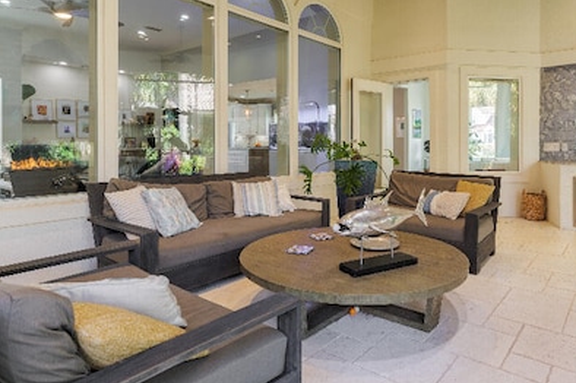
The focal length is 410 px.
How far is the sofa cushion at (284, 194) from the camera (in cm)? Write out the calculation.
Endpoints: (277, 177), (289, 212)
True span ~ 38.8 cm
Apparent span = sqrt((289 - 277)**2 + (212 - 177)**2) = 37 px
Distance from the camera = focal length * true span / apparent span = 410 * 38.8 / 37 = 429.9 cm
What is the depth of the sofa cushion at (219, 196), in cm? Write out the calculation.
Endpoints: (219, 180), (219, 217)
True span ~ 36.3 cm
Apparent span = 217 - 180 = 37 px
Distance from the camera = focal length * true span / apparent span = 410 * 36.3 / 37 = 402.2 cm
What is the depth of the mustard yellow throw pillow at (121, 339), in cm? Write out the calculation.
Endpoints: (73, 320), (183, 333)
True span ~ 32.3 cm
Apparent span = sqrt((183 - 73)**2 + (333 - 320)**2) = 111 px
Distance from the camera = focal length * true span / apparent span = 410 * 32.3 / 111 = 119.3 cm
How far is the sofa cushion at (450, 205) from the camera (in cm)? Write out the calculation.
Endpoints: (430, 204), (467, 204)
True span ~ 36.1 cm
Apparent span = 467 - 430 = 37 px
Distance from the camera = focal length * true span / apparent span = 410 * 36.1 / 37 = 400.0 cm
